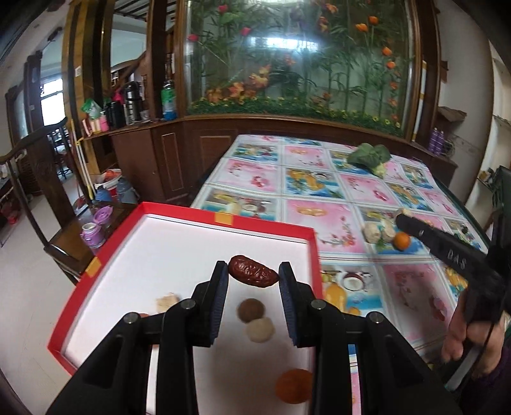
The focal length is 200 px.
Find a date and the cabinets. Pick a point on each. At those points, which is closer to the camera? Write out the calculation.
Date: at (252, 276), depth ~ 11.2 cm
Cabinets: at (178, 153), depth ~ 137.3 cm
Depths: 11.2 < 137.3
Closer: date
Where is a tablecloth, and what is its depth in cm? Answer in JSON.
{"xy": [319, 192], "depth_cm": 38.9}
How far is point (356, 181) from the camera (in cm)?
43.9
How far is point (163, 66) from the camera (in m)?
1.067
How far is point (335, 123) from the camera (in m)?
1.156
